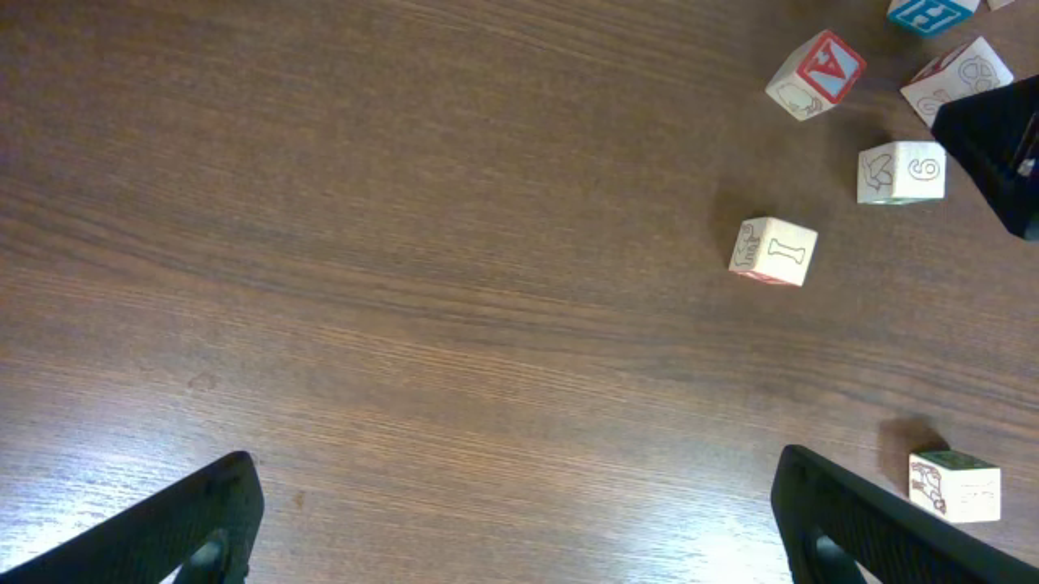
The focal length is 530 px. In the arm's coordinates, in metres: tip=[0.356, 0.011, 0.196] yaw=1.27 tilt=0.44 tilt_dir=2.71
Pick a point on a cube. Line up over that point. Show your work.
Cube: at (953, 480)
Going straight down, the gripper lands at: (494, 345)
Gap right in the picture ≈ 0.262 m
Gap up in the picture ≈ -0.074 m
Picture right, in the arm's axes = (cos(yaw), sin(yaw)) = (cos(1.27), sin(1.27)) = (0.296, 0.955)
Picture up, in the arm's axes = (-sin(yaw), cos(yaw)) = (-0.955, 0.296)
Move = gap right × picture right + gap up × picture up = 0.262 × (0.296, 0.955) + (-0.074) × (-0.955, 0.296) = (0.148, 0.228) m
Goal = tip + move = (0.356, 0.011) + (0.148, 0.228) = (0.504, 0.239) m
Distance to move = √(0.148² + 0.228²) = 0.272 m
Lined up before the move (within 0.02 m)? 0.272 ≥ 0.02, so no
